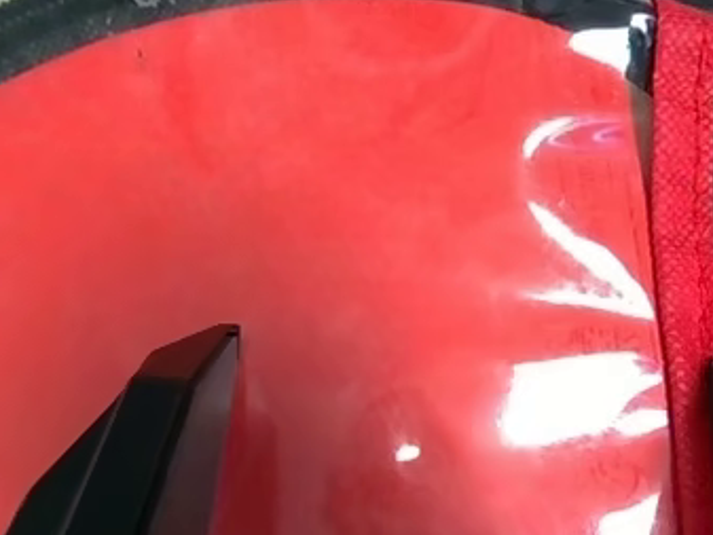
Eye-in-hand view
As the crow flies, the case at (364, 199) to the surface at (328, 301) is 0.017 m.
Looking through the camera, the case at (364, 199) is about 0.134 m away.
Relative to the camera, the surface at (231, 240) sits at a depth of 0.134 m.
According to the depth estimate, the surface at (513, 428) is 0.121 m from the camera.
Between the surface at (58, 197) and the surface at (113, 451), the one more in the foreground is the surface at (113, 451).
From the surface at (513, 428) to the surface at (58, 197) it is 0.081 m.
